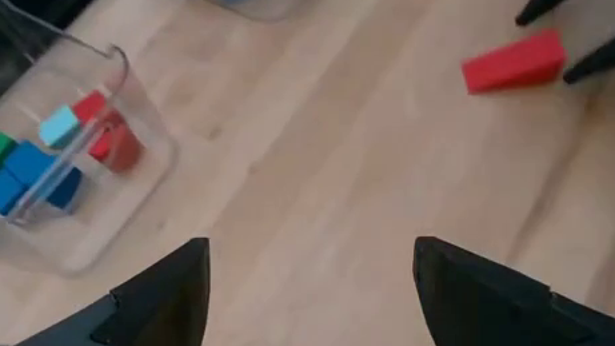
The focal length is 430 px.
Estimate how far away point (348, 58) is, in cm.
38.0
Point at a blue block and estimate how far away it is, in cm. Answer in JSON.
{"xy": [4, 189], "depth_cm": 37.9}
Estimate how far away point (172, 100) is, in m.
0.41
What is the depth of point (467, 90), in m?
0.34
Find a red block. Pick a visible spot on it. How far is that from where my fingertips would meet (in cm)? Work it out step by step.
Where the fingertips would meet: pixel (307, 260), depth ≈ 11.0 cm
Red block: pixel (526, 64), depth ≈ 32.0 cm
Forward = object depth − fingertip depth = 32.0 − 11.0 = 21.0 cm
Right of the fingertips ≈ 18.3 cm
Down from the fingertips ≈ -10.8 cm
Straight-line distance = √(forward² + right² + down²) = √(21.0² + 18.3² + (-10.8)²) = 29.9 cm
